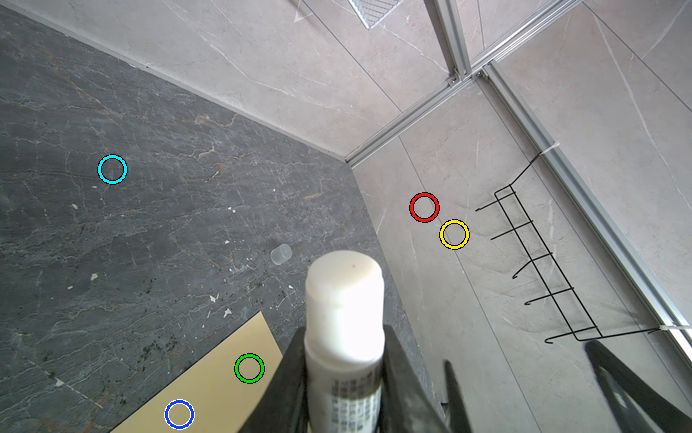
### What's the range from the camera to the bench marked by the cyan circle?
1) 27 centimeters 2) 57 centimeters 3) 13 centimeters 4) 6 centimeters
1)

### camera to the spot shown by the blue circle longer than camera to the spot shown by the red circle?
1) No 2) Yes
1)

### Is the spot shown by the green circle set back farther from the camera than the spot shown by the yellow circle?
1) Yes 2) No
2)

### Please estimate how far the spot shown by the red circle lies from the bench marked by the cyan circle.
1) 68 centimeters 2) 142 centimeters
1)

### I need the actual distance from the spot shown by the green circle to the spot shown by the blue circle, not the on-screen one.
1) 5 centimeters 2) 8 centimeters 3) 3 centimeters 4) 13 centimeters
2)

